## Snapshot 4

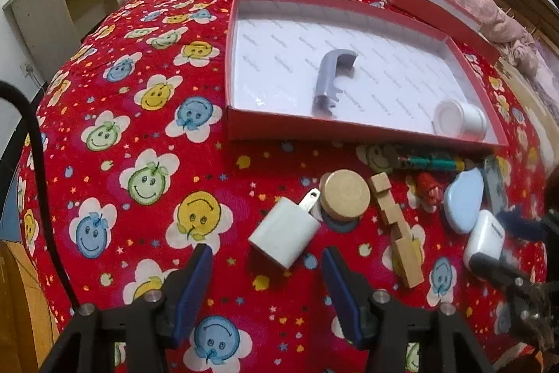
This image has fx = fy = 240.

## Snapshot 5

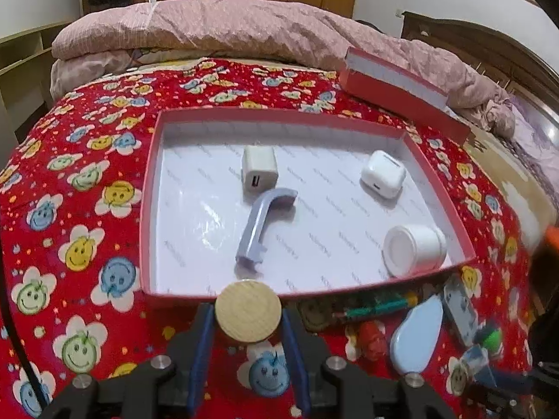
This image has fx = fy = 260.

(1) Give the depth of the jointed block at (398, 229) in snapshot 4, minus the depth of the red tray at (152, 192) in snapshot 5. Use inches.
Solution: -2.1
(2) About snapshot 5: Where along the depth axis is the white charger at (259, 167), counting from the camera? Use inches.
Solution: 7.6
